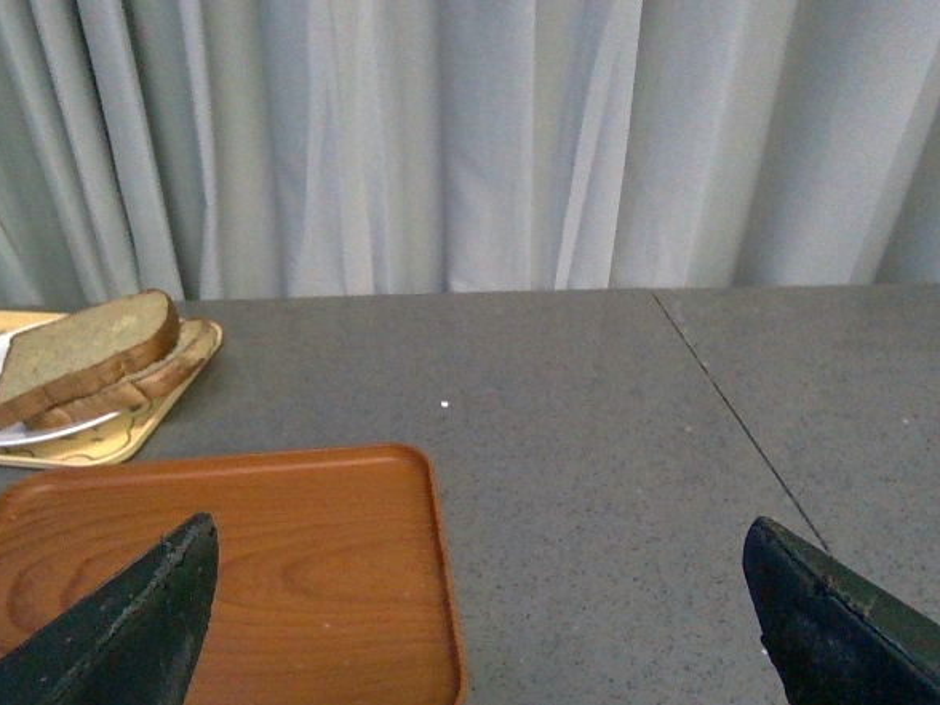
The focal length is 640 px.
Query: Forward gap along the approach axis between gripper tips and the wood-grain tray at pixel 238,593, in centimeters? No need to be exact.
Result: 19cm or so.
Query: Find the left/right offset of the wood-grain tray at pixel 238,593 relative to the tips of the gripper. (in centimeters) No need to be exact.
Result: Should be 12cm left.
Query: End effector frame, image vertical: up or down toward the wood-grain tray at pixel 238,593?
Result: Needs to go down.
